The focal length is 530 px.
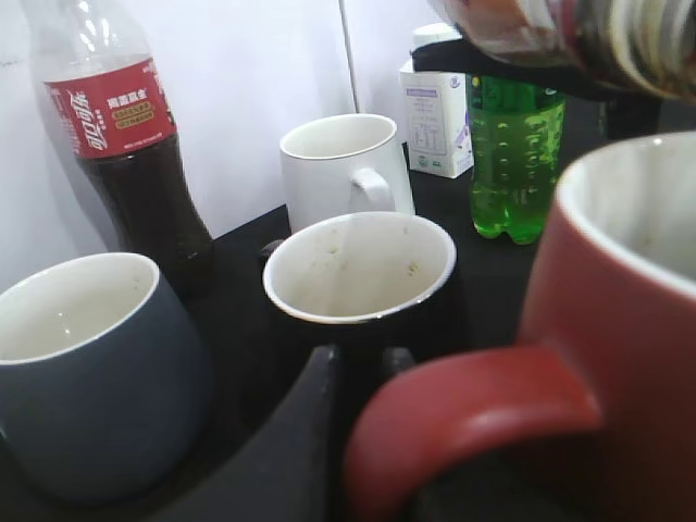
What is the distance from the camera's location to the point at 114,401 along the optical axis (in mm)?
211

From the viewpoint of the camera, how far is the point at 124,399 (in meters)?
0.213

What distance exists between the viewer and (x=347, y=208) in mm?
333

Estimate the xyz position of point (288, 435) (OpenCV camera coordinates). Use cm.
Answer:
(-0.8, 2.7, 7.5)

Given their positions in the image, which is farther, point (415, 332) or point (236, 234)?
point (236, 234)

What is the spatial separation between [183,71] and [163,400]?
9.83 inches

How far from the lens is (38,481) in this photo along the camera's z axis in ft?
0.735

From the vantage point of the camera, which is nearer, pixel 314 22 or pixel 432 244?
pixel 432 244

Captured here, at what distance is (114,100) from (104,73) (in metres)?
0.014

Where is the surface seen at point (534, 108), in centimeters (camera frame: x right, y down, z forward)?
(10.5, -7.6, 30.4)

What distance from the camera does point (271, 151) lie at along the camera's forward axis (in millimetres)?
453

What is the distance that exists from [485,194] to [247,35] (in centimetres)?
21.9

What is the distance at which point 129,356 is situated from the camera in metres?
0.211

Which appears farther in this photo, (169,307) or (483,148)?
(483,148)

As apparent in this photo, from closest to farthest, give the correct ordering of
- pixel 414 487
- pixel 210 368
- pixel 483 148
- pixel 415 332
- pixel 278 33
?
1. pixel 414 487
2. pixel 415 332
3. pixel 210 368
4. pixel 483 148
5. pixel 278 33

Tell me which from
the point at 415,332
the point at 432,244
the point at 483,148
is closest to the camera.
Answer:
the point at 415,332

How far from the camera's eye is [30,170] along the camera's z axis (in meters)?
0.338

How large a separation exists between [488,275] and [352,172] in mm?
105

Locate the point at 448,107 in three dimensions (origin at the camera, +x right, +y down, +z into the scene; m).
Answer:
(0.082, -0.110, 0.435)

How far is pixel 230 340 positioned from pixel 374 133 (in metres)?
0.167

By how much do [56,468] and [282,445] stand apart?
0.190m

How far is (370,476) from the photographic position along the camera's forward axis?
0.073 m

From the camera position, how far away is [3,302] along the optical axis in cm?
23.8
